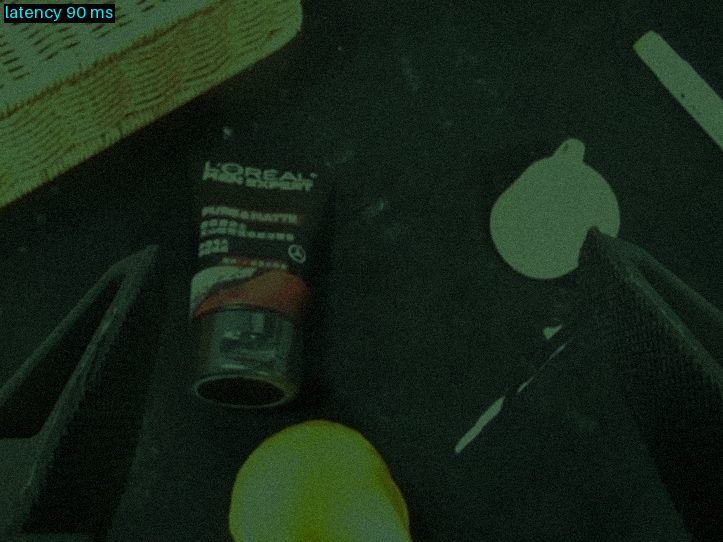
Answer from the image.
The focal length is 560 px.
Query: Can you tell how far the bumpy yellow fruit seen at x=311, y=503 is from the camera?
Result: 19.0 centimeters
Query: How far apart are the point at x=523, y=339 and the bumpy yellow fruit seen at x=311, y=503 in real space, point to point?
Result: 15.4 centimeters
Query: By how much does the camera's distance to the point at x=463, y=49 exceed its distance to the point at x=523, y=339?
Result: 5.0 centimeters
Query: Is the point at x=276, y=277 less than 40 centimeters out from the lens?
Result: Yep
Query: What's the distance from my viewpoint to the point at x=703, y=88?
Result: 36.4 centimeters
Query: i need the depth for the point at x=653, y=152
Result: 35.6 centimeters
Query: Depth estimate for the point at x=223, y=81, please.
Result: 30.3 centimeters
